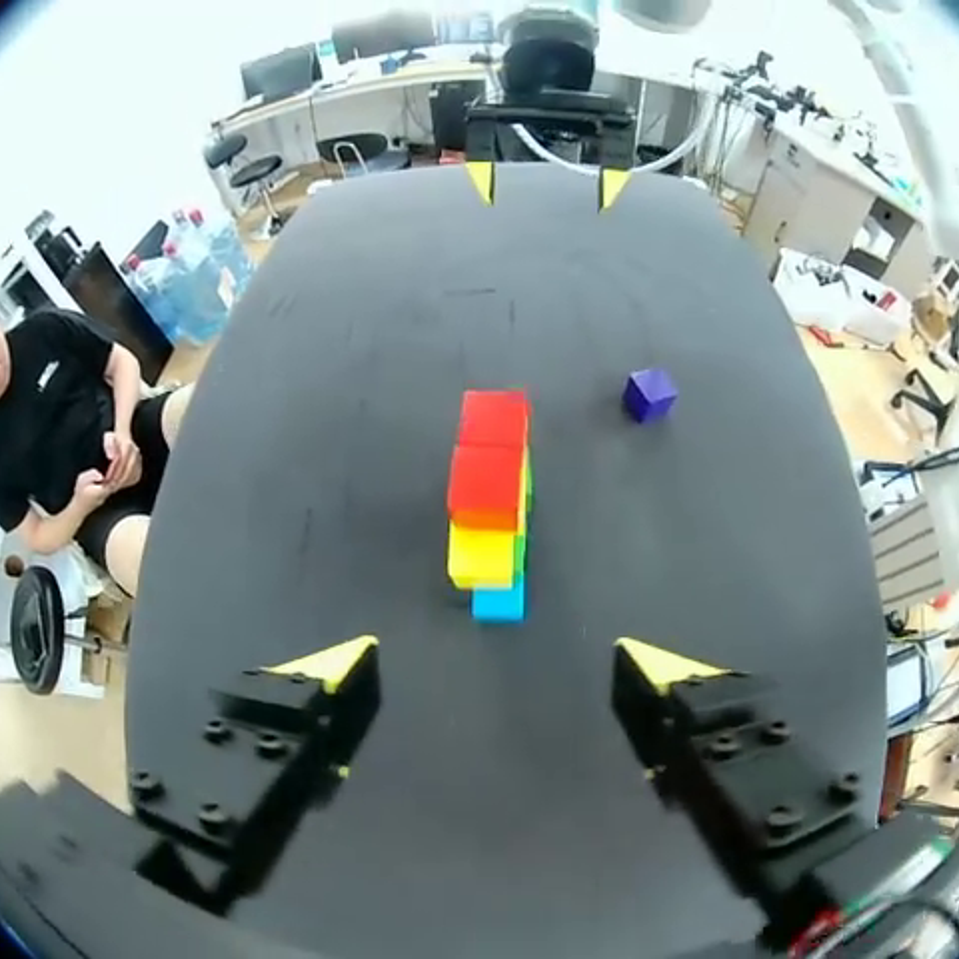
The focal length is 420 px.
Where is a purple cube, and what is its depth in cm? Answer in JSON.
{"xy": [650, 390], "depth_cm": 30.6}
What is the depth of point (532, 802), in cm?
21.8
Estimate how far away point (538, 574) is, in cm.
28.3
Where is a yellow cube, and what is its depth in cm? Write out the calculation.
Location: (482, 554)
Opposite edges: (448, 555), (514, 559)
Span in the image = sqrt((514 - 448)**2 + (559 - 555)**2) = 66 px
True span ~ 3.2 cm
Depth = focal length * true span / span in the image = 420 * 3.2 / 66 = 20.4 cm
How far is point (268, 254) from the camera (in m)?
0.473
